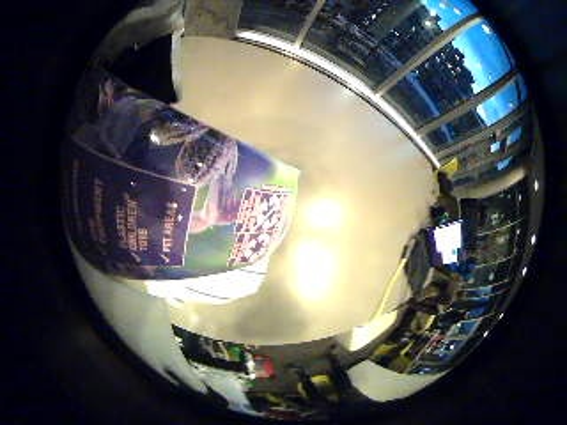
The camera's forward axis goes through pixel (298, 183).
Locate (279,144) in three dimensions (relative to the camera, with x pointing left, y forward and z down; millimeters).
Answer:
(57, 322, -85)

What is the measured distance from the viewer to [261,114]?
1.062ft

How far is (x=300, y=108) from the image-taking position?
0.381m

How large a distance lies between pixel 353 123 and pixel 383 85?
1647mm

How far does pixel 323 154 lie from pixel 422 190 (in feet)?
2.426

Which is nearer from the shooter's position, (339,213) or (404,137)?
(339,213)

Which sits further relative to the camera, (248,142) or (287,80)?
(287,80)

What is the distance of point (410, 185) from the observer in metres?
0.556

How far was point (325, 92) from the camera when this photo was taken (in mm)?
454

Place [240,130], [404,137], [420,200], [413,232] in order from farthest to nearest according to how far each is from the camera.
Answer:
1. [404,137]
2. [420,200]
3. [413,232]
4. [240,130]

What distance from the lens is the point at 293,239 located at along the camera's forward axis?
27.3cm

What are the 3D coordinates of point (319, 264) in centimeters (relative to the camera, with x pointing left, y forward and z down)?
(-4.2, 27.9, 20.4)

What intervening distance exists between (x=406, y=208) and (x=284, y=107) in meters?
0.638

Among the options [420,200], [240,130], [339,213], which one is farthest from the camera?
[420,200]

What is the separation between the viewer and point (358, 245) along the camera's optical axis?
336mm

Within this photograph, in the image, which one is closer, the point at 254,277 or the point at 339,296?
the point at 254,277

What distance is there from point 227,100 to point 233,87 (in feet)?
0.180

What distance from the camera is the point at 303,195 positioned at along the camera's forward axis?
312 millimetres

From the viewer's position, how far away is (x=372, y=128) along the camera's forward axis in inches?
20.62

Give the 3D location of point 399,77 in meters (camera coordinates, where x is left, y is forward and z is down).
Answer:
(-1.259, 1.165, -1.312)

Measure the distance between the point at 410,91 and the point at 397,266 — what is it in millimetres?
3252

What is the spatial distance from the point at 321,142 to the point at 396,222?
1.363 ft

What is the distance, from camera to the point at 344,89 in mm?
525
